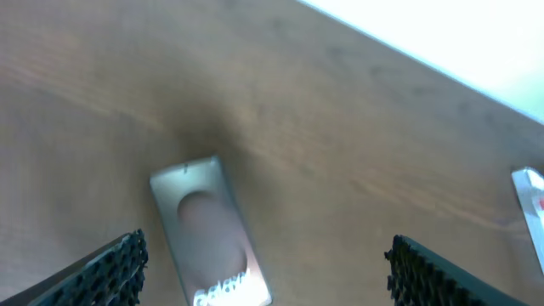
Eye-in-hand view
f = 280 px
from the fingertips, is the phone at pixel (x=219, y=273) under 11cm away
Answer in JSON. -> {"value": false}
